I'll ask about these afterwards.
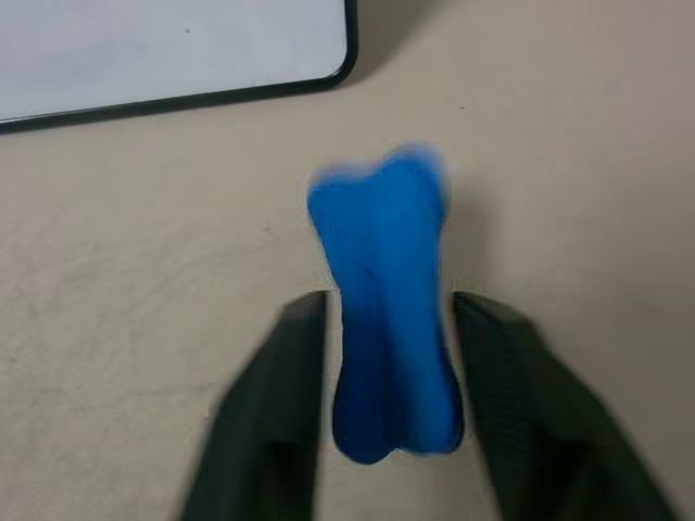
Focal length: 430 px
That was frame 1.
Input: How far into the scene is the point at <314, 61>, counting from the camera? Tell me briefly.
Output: About 15.7 centimeters.
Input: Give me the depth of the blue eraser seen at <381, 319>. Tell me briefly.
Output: Somewhere near 9.2 centimeters.
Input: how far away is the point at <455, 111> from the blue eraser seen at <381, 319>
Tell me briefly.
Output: About 10.5 centimeters.
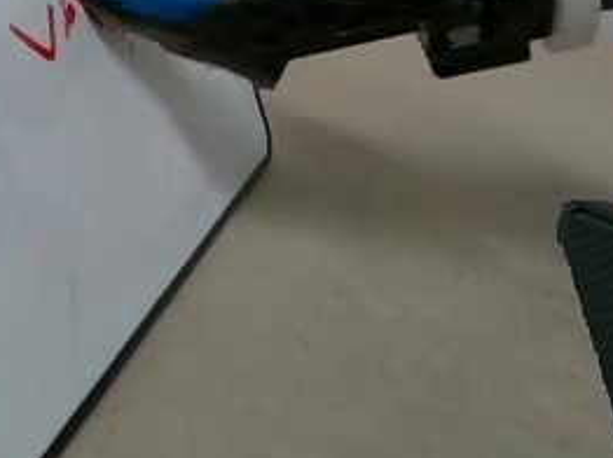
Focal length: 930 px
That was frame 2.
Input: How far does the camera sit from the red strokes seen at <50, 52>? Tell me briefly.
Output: 24.9 centimeters, roughly.
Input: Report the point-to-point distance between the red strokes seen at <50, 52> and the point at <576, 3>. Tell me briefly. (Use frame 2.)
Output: About 14.6 centimeters, straight-line.
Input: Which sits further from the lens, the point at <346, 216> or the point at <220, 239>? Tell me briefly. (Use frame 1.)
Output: The more distant is the point at <220, 239>.
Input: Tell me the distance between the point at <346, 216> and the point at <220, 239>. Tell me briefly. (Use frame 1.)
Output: It's about 7.2 centimeters.
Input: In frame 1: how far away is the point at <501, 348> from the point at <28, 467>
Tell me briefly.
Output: I get 14.6 centimeters.
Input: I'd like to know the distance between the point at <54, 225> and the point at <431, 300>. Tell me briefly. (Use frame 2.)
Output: It comes to 15.3 centimeters.
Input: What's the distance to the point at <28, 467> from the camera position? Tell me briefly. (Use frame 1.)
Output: The point at <28, 467> sits about 13.2 centimeters away.
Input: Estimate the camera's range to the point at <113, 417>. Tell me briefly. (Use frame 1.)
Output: It's about 13.7 centimeters away.
